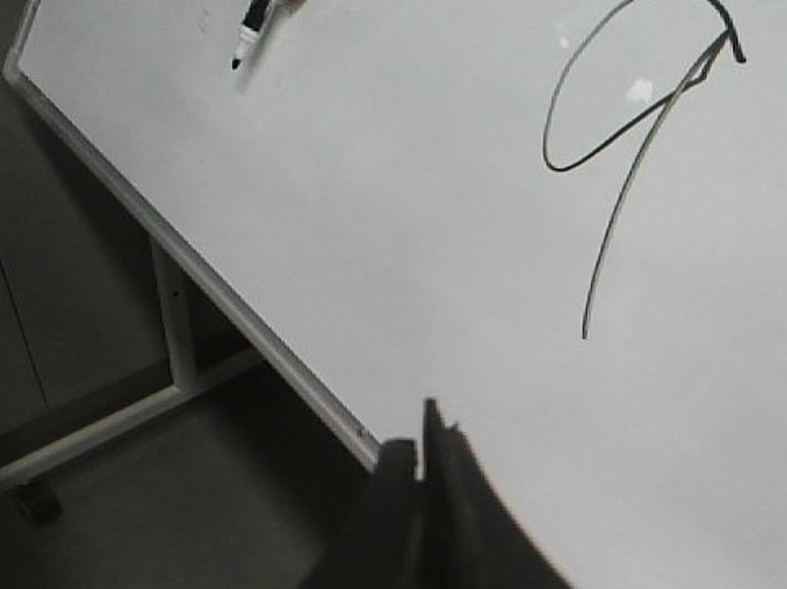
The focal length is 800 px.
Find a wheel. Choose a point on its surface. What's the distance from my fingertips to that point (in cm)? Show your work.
Where the fingertips would meet: at (434, 498), depth: about 11.7 cm
Wheel: at (35, 499), depth: about 118.1 cm
Forward = object depth - fingertip depth = 118.1 - 11.7 = 106.4 cm
Right of the fingertips: about -55.3 cm
Down from the fingertips: about 29.1 cm
Total distance = sqrt(forward^2 + right^2 + down^2) = sqrt(106.4^2 + (-55.3)^2 + 29.1^2) = 123.4 cm
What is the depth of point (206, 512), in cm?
123.4
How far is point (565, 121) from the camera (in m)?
0.425
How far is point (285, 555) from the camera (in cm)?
119.2
